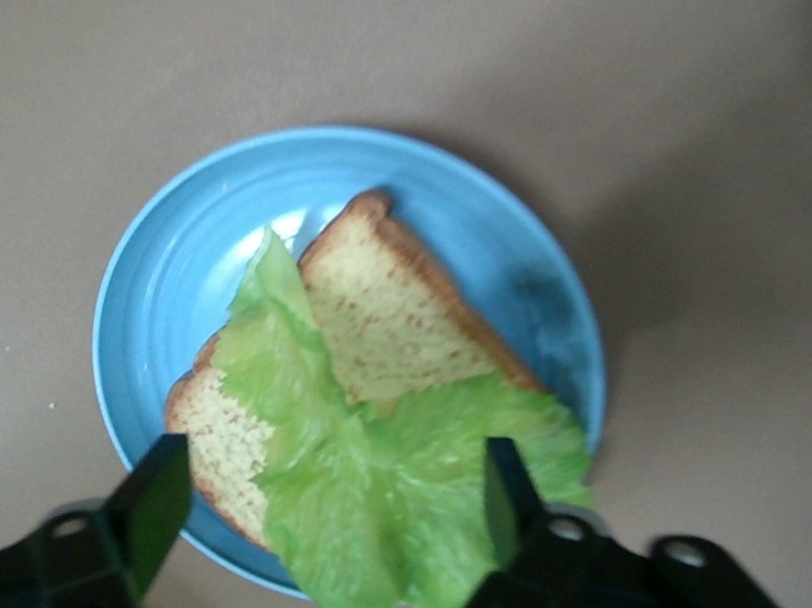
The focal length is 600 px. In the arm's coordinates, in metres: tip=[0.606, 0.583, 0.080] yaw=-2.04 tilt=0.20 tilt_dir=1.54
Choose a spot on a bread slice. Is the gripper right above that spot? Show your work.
Bread slice: at (394, 317)
Spot straight below the gripper: (382, 367)
Error right in the picture ≈ 0.005 m
Error up in the picture ≈ 0.019 m
Picture right, in the arm's axes = (cos(yaw), sin(yaw)) = (cos(-2.04), sin(-2.04)) = (-0.452, -0.892)
Picture up, in the arm's axes = (-sin(yaw), cos(yaw)) = (0.892, -0.452)
Move = error right * picture right + error up * picture up = 0.005 * (-0.452, -0.892) + 0.019 * (0.892, -0.452) = (0.015, -0.013) m
New position = tip + move = (0.606, 0.583) + (0.015, -0.013) = (0.621, 0.570) m
Distance to move = sqrt(0.015^2 + (-0.013)^2) = 0.01985 m
Lined up (within 0.02 m)? 0.01985 < 0.02, so yes
